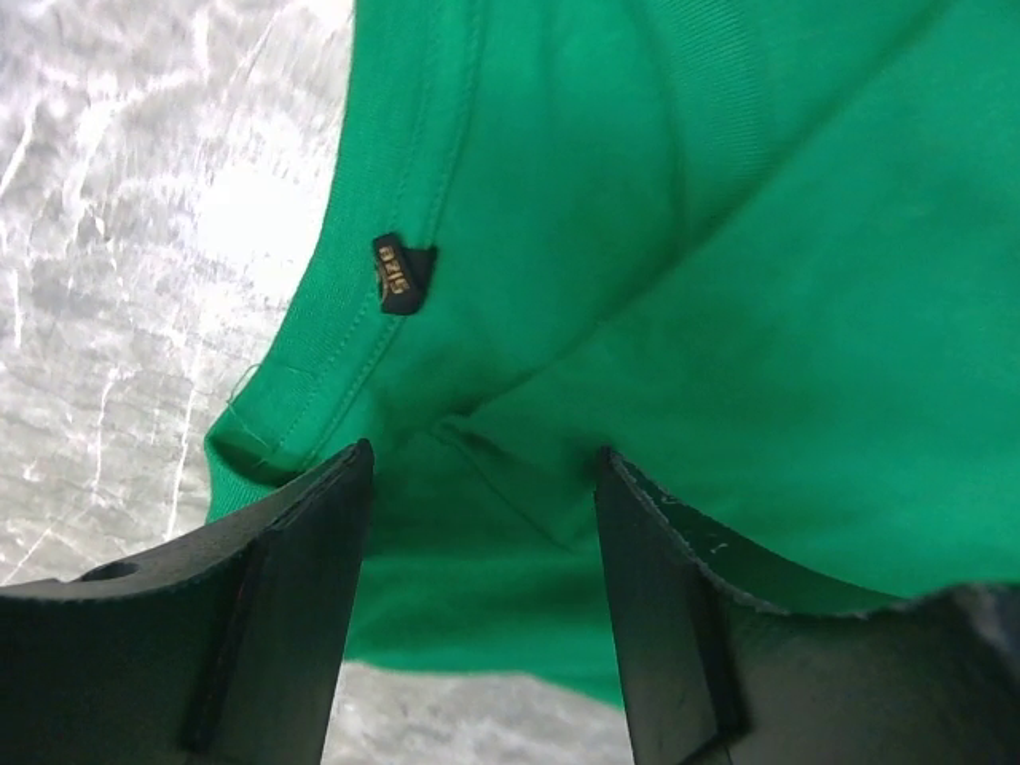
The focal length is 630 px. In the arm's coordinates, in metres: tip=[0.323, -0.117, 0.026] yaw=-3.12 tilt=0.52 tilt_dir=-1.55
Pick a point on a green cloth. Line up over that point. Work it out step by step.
Green cloth: pixel (721, 222)
Going straight down, the gripper lands at: (485, 439)
Error right in the image ≈ 0.053 m
Error up in the image ≈ 0.056 m
Image right, in the arm's axes = (cos(yaw), sin(yaw)) = (cos(-3.12), sin(-3.12)) = (-1.000, -0.022)
Image up, in the arm's axes = (-sin(yaw), cos(yaw)) = (0.022, -1.000)
Move = error right * image right + error up * image up = 0.053 * (-1.000, -0.022) + 0.056 * (0.022, -1.000) = (-0.052, -0.057) m
New position = tip + move = (0.323, -0.117) + (-0.052, -0.057) = (0.271, -0.174) m
Distance to move = sqrt((-0.052)^2 + (-0.057)^2) = 0.077 m
Lined up before the move (within 0.02 m)? 0.077 >= 0.02, so no
